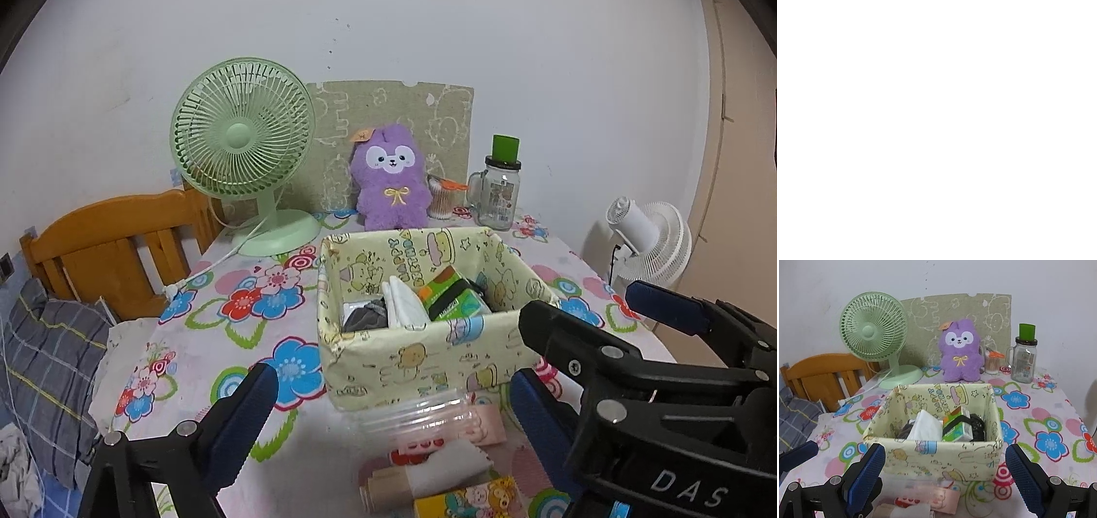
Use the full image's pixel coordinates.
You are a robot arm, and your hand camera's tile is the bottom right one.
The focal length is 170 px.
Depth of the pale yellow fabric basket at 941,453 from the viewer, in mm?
198 mm
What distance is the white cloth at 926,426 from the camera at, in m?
0.280 m
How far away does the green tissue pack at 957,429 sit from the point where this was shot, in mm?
266 mm
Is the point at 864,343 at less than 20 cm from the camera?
no
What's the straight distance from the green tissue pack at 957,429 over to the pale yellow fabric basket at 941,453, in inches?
3.0 in
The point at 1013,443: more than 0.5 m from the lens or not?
no
